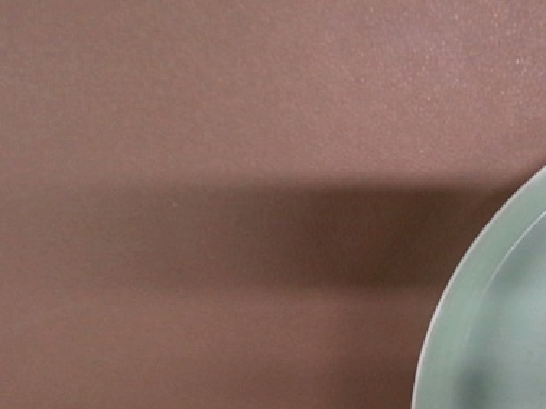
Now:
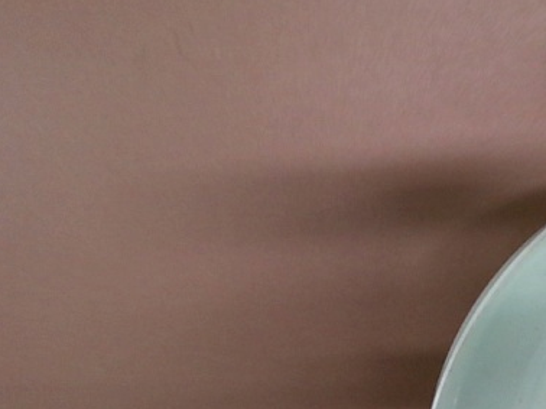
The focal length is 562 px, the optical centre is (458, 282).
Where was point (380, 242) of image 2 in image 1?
[460, 174]
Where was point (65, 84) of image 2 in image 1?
out of view
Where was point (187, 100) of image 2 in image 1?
out of view
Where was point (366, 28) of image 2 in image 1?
out of view
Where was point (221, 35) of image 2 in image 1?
out of view
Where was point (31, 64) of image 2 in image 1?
out of view
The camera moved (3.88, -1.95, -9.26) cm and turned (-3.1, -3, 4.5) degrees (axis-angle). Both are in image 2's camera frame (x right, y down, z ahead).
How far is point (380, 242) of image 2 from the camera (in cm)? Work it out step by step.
Same point in image 1: (460, 174)
Lens distortion: small
With the camera's turn undone = (460, 174) rotated by (3.1, 3, -4.5) degrees = (480, 141)
Disparity in y = 141 - 242 = -101 px
Pixels from centre = 141 - 282 = -141 px
Depth = (focal length · move down - pixels from centre · move ahead) / disparity = (562 · (-1.95) - (-141) · (-9.26)) / (-101) = (-1095.9 - 1305.66) / (-101) = -2401.56 / (-101) = 23.8 cm
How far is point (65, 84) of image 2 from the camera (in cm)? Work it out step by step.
Same point in image 1: out of view, so can't triangulate
Depth by eye ≈ 22.0 cm
